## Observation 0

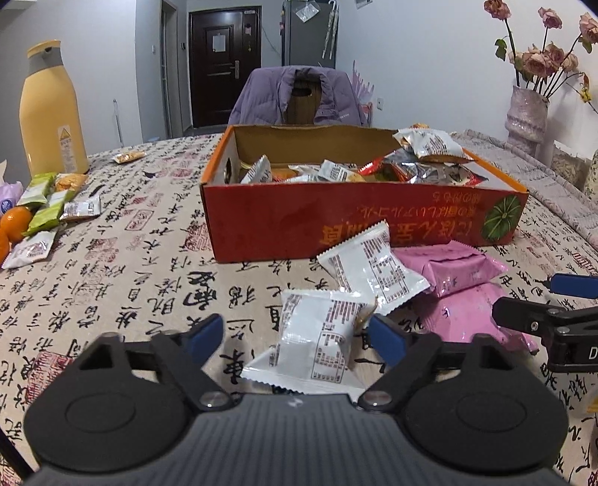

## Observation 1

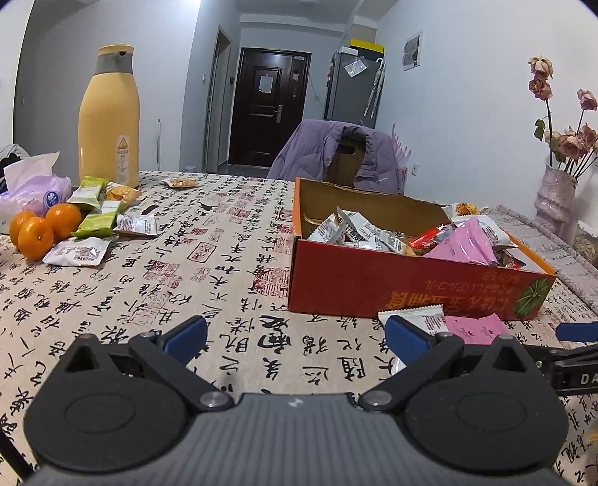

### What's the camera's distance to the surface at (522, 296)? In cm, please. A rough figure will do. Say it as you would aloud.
Twenty-four centimetres.

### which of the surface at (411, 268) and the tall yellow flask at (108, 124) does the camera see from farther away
The tall yellow flask at (108, 124).

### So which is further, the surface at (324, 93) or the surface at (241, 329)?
The surface at (324, 93).

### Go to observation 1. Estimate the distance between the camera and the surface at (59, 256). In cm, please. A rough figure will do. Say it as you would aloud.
Twenty-three centimetres.

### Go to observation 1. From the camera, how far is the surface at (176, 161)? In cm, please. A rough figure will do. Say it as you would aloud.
Two hundred forty-nine centimetres.

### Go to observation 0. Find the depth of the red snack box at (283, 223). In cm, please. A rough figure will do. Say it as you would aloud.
Twenty-one centimetres.

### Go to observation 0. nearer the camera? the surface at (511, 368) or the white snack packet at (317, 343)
The surface at (511, 368).

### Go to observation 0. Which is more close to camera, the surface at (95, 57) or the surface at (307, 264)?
The surface at (307, 264).

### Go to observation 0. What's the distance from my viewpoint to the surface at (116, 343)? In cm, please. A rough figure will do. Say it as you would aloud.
Eight centimetres.

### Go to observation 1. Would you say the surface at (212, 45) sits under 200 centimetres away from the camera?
No.

